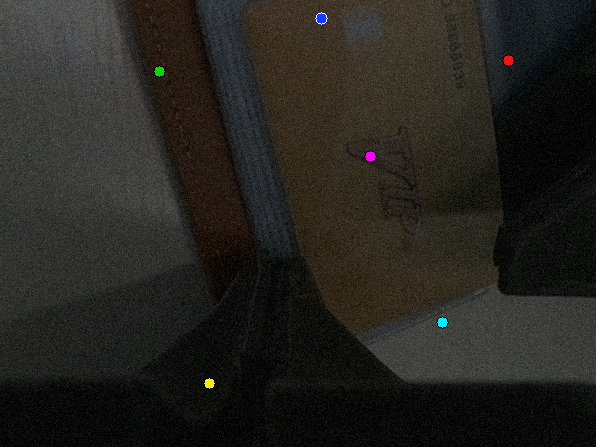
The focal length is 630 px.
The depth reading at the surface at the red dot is 0.16 m.
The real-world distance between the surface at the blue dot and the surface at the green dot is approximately 0.04 m.
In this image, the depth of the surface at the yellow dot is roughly 0.08 m.
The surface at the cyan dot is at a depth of 0.20 m.
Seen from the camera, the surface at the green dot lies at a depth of 0.13 m.
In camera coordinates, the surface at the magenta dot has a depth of 0.15 m.
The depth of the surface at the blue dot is 0.13 m.
